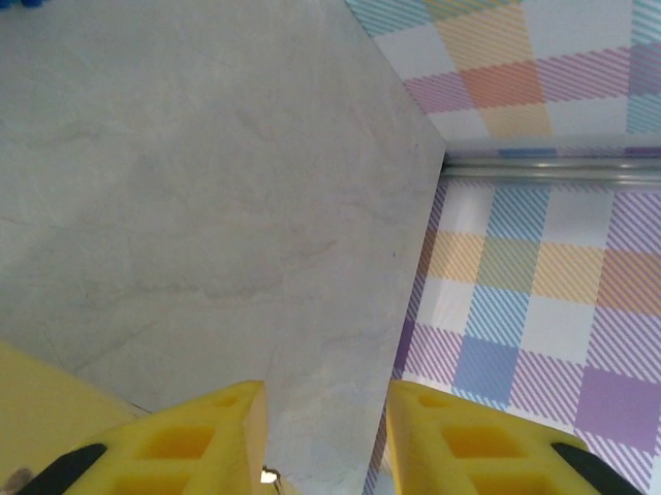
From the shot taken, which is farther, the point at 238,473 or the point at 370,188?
the point at 370,188

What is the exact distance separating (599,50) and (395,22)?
0.703 ft

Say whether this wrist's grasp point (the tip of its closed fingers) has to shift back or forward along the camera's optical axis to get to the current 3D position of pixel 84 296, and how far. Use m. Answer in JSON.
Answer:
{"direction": "forward", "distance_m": 0.173}

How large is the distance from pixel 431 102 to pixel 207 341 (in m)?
0.45

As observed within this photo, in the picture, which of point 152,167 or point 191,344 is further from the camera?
point 191,344

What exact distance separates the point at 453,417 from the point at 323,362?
0.44 m

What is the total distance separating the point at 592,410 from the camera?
554 millimetres

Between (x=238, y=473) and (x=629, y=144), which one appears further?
(x=629, y=144)

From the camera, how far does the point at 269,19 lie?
35.6 centimetres

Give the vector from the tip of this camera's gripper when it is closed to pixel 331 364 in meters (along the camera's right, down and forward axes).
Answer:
(0.007, 0.110, 0.416)

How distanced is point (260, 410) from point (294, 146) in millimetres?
349

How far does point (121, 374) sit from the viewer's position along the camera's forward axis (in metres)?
0.29

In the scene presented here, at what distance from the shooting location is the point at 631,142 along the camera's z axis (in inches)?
21.93

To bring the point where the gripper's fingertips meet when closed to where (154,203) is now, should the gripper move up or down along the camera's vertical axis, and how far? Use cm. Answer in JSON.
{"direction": "up", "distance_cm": 6.8}

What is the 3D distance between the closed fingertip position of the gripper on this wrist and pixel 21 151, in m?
0.24

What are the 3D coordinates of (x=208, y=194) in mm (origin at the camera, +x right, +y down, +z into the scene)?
(-95, -45, 331)

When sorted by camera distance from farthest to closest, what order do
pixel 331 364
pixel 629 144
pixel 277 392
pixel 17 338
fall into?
pixel 629 144 → pixel 331 364 → pixel 277 392 → pixel 17 338

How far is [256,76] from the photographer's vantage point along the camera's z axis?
0.35 meters

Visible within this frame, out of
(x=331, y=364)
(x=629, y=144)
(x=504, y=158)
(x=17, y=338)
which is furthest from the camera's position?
(x=504, y=158)

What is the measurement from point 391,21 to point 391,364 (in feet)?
1.58

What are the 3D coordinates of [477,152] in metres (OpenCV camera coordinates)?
(0.264, -0.167, 0.697)

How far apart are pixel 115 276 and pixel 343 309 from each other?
0.29 m

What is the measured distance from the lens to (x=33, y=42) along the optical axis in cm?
22.6

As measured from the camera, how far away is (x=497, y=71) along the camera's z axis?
487mm

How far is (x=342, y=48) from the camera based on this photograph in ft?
1.45

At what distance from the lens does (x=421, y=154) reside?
633 millimetres

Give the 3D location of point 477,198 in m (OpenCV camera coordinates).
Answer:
(0.275, -0.091, 0.728)
